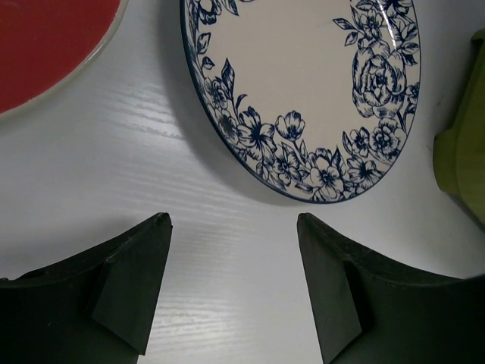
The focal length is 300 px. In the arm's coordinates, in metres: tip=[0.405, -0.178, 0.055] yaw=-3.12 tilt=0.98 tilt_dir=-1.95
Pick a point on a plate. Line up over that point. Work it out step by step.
Plate: pixel (307, 83)
Spot straight below the gripper: (202, 211)
Gap right in the image: about 0.078 m
Gap up in the image: about 0.088 m
Image right, in the arm's axes = (cos(yaw), sin(yaw)) = (cos(-3.12), sin(-3.12)) = (-1.000, -0.022)
Image up, in the arm's axes = (-sin(yaw), cos(yaw)) = (0.022, -1.000)
Move = gap right * image right + gap up * image up = 0.078 * (-1.000, -0.022) + 0.088 * (0.022, -1.000) = (-0.076, -0.090) m
Target = tip + move = (0.405, -0.178) + (-0.076, -0.090) = (0.329, -0.268) m
Length of the move = sqrt((-0.076)^2 + (-0.090)^2) = 0.118 m
Lined up already (within 0.02 m)? 0.118 >= 0.02, so no
